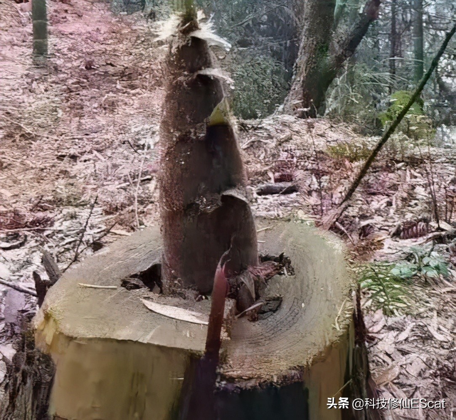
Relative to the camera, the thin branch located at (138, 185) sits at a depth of 1.090 metres.
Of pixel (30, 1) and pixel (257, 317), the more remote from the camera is pixel (30, 1).
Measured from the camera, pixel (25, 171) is 1.050 metres away.
